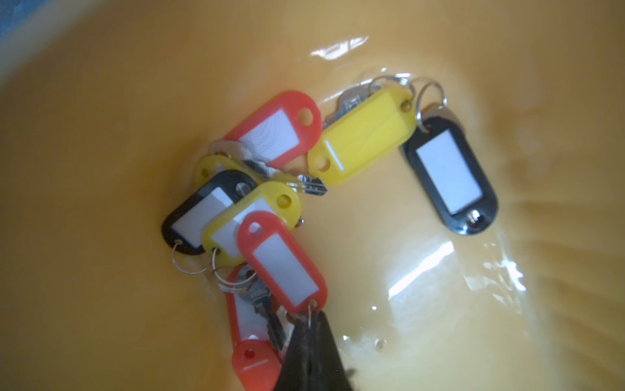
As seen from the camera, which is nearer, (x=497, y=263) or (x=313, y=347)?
(x=313, y=347)

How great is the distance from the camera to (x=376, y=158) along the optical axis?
0.090 meters

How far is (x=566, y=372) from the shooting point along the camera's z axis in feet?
0.313

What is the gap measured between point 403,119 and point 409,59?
22 mm

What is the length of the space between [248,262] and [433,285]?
81 millimetres

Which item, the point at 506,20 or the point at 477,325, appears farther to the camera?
the point at 477,325

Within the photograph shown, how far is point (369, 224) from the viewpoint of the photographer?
0.096 meters

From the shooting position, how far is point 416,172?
0.301ft

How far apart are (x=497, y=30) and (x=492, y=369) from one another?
0.424 feet

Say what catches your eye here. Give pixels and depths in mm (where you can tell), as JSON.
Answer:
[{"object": "keys", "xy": [281, 264], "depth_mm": 88}, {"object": "yellow box", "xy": [101, 135]}]

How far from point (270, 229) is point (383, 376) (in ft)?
0.282

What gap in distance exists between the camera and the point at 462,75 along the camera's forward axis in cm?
8.3

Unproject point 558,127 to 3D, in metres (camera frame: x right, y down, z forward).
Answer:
(0.083, -0.022, 0.073)

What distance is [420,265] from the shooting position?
9.7cm

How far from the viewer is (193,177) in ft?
0.308

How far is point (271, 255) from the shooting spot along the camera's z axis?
0.087 meters

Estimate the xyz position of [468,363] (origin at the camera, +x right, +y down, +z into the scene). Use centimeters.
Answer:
(7.2, 7.1, 10.0)

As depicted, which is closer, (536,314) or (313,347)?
(313,347)
